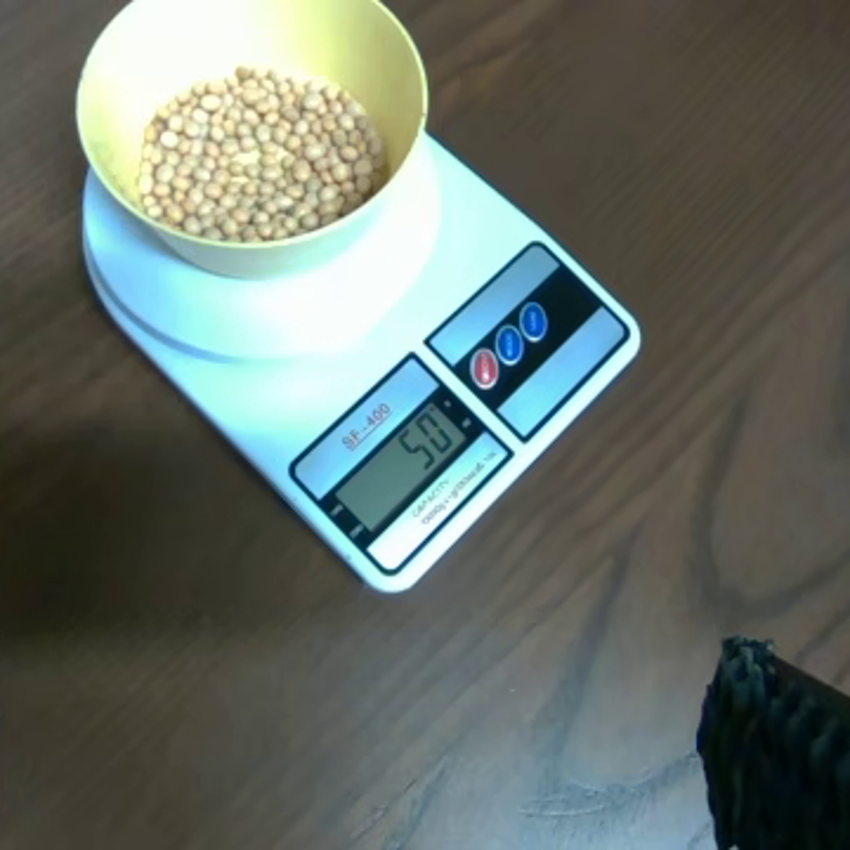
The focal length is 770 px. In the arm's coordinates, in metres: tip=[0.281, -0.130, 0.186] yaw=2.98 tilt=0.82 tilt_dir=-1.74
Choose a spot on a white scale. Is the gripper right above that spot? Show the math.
White scale: pixel (390, 374)
Going straight down, the gripper lands at: (344, 711)
Offset right in the picture ≈ 0.016 m
Offset up in the picture ≈ 0.120 m
Picture right, in the arm's axes = (cos(yaw), sin(yaw)) = (cos(2.98), sin(2.98)) = (-0.987, 0.161)
Picture up, in the arm's axes = (-sin(yaw), cos(yaw)) = (-0.161, -0.987)
Move = offset right × picture right + offset up × picture up = 0.016 × (-0.987, 0.161) + 0.120 × (-0.161, -0.987) = (-0.035, -0.116) m
New position = tip + move = (0.281, -0.130) + (-0.035, -0.116) = (0.246, -0.246) m
Length of the move = √((-0.035)² + (-0.116)²) = 0.121 m
Lined up (within 0.02 m)? 0.121 ≥ 0.02, so no
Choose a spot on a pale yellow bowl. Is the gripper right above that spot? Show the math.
Pale yellow bowl: pixel (175, 43)
Going straight down, the gripper lands at: (344, 711)
Offset right in the picture ≈ -0.067 m
Offset up in the picture ≈ 0.234 m
Picture right, in the arm's axes = (cos(yaw), sin(yaw)) = (cos(2.98), sin(2.98)) = (-0.987, 0.161)
Picture up, in the arm's axes = (-sin(yaw), cos(yaw)) = (-0.161, -0.987)
Move = offset right × picture right + offset up × picture up = -0.067 × (-0.987, 0.161) + 0.234 × (-0.161, -0.987) = (0.028, -0.242) m
New position = tip + move = (0.281, -0.130) + (0.028, -0.242) = (0.309, -0.372) m
Length of the move = √(0.028² + (-0.242)²) = 0.244 m
Lined up (within 0.02 m)? 0.244 ≥ 0.02, so no
